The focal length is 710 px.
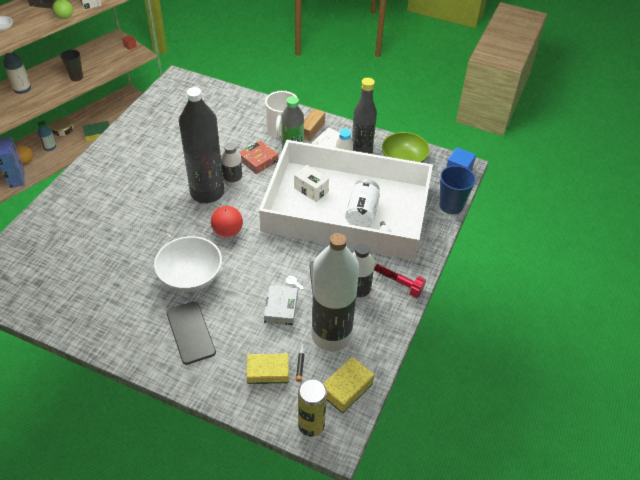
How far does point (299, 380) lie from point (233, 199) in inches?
21.71

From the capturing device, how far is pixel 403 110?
3104 millimetres

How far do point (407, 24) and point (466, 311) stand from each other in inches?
69.62

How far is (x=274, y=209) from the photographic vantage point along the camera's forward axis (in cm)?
177.0

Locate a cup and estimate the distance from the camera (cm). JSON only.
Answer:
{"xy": [453, 196], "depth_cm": 171.8}

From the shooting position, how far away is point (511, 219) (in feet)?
8.805

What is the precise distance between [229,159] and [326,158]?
256 mm

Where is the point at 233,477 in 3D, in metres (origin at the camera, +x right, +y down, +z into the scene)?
(-0.244, 0.669, 1.993)

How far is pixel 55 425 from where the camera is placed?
208.4cm

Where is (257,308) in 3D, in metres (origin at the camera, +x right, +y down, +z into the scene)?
(-0.139, 0.152, 1.571)

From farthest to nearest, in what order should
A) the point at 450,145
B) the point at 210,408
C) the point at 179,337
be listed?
the point at 450,145, the point at 179,337, the point at 210,408

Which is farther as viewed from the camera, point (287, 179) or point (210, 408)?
point (287, 179)

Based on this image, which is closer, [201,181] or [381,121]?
[201,181]

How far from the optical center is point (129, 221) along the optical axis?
1.735 metres

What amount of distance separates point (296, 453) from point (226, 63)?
7.683 feet

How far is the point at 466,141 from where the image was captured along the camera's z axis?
117.19 inches

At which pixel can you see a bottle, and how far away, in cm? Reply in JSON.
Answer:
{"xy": [231, 165], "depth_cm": 176.9}

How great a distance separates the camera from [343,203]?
1.789 meters

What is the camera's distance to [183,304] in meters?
1.564
